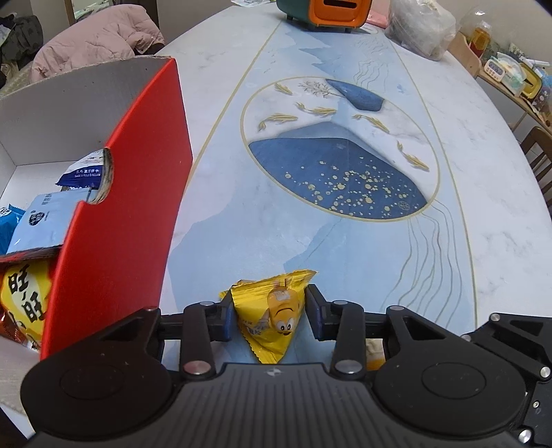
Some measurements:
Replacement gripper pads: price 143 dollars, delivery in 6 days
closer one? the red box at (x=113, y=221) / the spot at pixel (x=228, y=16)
the red box at (x=113, y=221)
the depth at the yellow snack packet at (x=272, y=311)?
12.1cm
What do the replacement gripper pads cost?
143 dollars
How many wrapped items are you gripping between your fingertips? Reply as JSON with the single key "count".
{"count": 1}
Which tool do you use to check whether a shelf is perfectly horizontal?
A spirit level
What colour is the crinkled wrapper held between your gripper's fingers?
Yellow-gold
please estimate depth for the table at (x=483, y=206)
24.6cm
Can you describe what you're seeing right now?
A black gripper is holding a shiny wrapped item above a table with a pale blue patterned covering, next to a red-sided box with packets inside.
